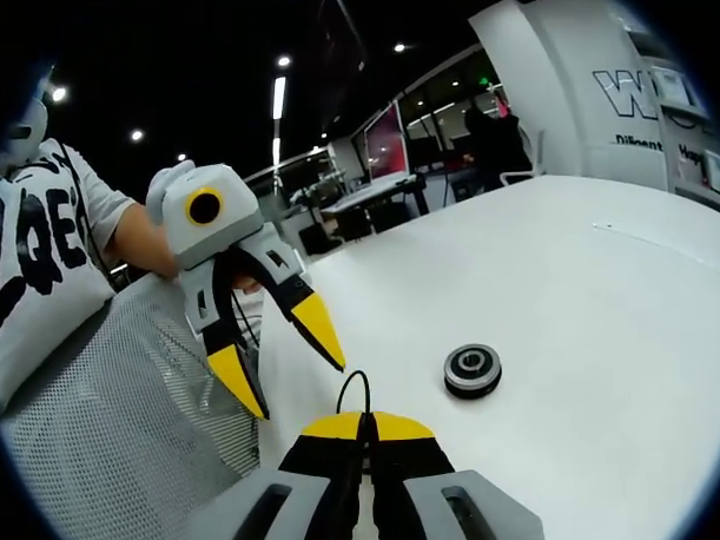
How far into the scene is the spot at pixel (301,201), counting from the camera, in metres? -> Depth: 3.630 m.
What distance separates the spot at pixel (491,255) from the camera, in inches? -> 13.1 in or so.
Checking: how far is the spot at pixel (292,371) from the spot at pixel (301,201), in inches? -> About 144.6 in.
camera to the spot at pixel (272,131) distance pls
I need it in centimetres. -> It's 358.1 cm away.
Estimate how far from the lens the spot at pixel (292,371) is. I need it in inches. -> That's 9.7 in.
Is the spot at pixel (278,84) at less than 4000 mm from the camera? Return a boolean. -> true
